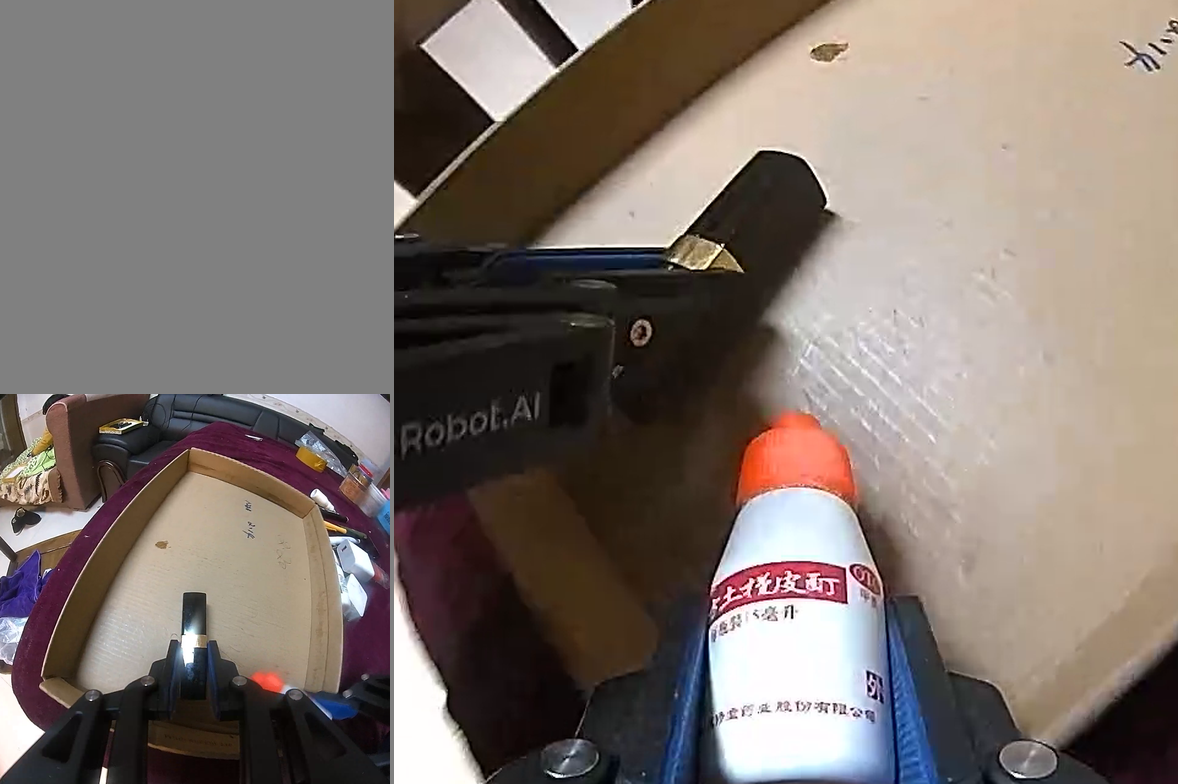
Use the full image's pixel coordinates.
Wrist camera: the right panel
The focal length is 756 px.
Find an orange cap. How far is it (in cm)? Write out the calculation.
Position in the image: (797, 462)
Edge pixels: (744, 457), (849, 459)
Apparent size = sqrt((849 - 744)**2 + (459 - 457)**2) = 105 px
True size ~ 1.9 cm
Distance from the camera = focal length * true size / apparent size = 756 * 1.9 / 105 = 13.7 cm
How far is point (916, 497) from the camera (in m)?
0.151
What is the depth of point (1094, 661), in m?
0.117
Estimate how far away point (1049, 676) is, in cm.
12.8
